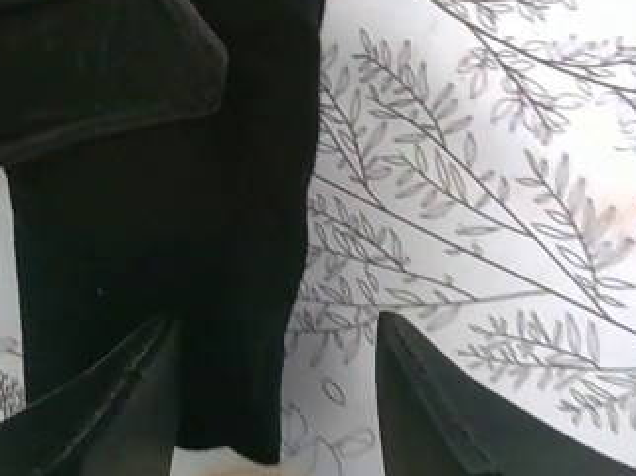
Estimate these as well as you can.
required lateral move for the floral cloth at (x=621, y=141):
Right.
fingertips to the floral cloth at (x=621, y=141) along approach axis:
4 centimetres.
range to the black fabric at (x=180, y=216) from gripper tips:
3 centimetres.
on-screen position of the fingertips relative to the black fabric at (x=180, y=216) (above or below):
Below.
